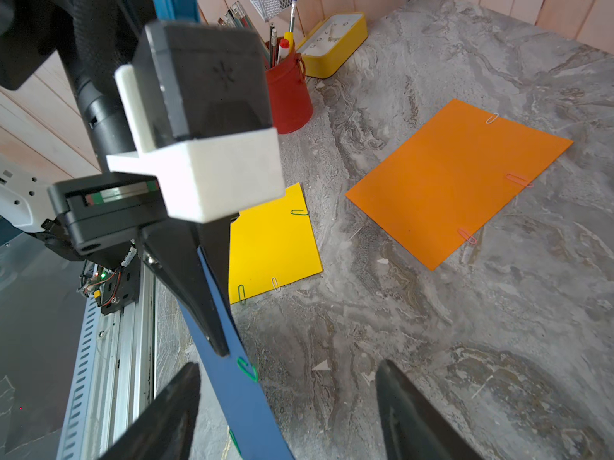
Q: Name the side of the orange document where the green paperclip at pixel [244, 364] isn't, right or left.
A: Right.
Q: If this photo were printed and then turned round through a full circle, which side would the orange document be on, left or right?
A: Right.
